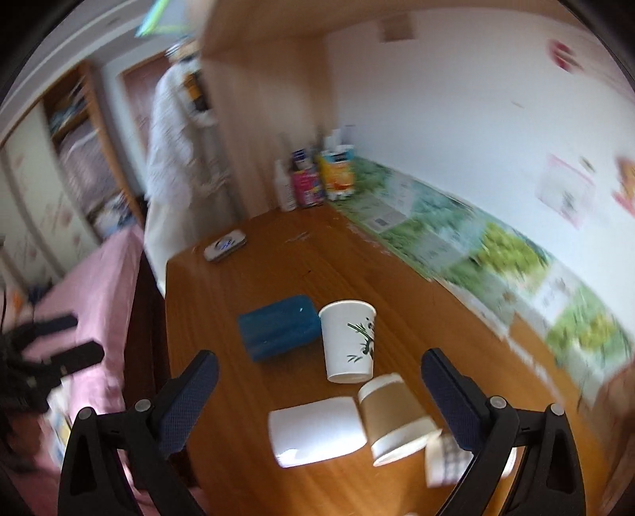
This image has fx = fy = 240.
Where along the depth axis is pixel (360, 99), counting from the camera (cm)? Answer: ~42.7 centimeters.
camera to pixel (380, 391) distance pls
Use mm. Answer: ~222 millimeters.
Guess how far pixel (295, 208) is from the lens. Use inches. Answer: ~24.0 inches.
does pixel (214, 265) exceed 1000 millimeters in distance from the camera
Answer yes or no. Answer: No.
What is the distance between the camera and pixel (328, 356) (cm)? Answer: ~27.4 centimeters.
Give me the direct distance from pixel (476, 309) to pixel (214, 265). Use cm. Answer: ~50.9 centimeters.
